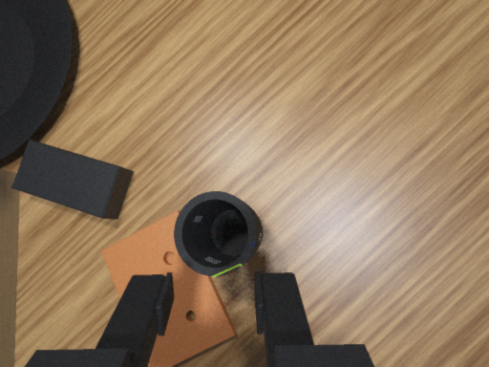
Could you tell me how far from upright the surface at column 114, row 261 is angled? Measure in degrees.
90°
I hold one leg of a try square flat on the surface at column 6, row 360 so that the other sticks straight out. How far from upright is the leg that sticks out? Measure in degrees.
90°
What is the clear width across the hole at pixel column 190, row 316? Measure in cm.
0.8 centimetres
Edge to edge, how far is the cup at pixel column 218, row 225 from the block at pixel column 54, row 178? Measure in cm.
7.1 centimetres
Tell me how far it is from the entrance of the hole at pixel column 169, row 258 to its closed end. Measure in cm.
0.7 centimetres
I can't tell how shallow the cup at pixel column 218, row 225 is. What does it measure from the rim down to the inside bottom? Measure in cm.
6.3 centimetres
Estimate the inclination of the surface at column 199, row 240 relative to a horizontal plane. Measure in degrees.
88°
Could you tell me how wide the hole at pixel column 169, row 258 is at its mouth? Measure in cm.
1.0 centimetres
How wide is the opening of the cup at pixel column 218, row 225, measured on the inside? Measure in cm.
3.9 centimetres
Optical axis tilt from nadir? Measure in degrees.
11°
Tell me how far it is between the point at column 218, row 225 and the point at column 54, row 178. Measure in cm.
13.1 centimetres
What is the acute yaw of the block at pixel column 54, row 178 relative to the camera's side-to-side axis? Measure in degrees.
17°
